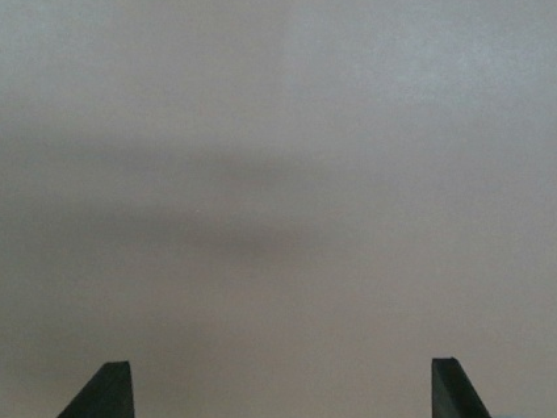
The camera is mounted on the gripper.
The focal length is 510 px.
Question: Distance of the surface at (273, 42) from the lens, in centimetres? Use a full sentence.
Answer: Relative to the camera, the surface at (273, 42) sits at a depth of 57.0 cm.

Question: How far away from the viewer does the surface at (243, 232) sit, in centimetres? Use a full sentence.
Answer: The depth of the surface at (243, 232) is 62.4 cm.

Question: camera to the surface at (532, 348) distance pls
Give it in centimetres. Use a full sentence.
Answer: The surface at (532, 348) has a depth from the camera of 60.5 cm.

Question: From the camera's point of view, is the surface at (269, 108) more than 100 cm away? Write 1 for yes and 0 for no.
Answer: 0

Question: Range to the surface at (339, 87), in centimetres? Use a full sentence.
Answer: The estimated depth of the surface at (339, 87) from the camera is 57.3 cm.

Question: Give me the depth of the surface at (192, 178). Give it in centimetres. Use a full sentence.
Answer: Relative to the camera, the surface at (192, 178) sits at a depth of 61.7 cm.

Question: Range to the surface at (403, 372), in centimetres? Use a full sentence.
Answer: The estimated depth of the surface at (403, 372) from the camera is 63.3 cm.

